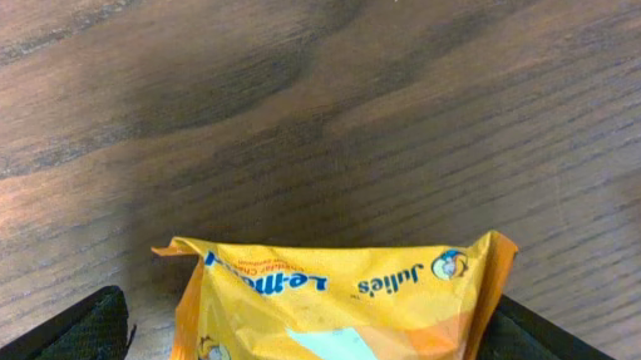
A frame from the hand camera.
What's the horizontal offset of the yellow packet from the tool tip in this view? right 0.4 cm
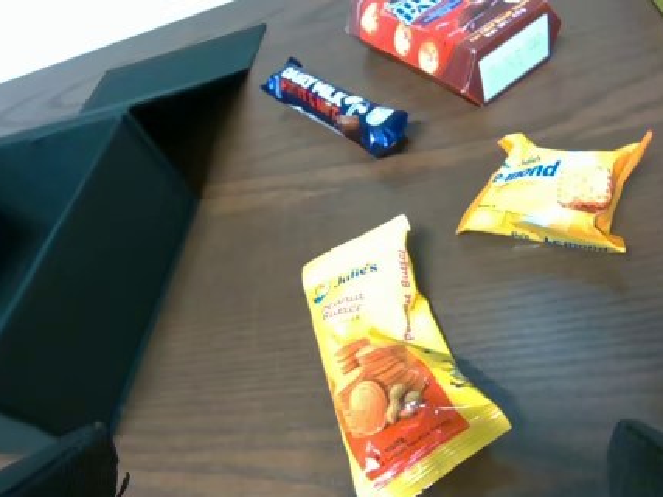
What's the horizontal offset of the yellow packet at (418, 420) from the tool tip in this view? right 2.4 cm
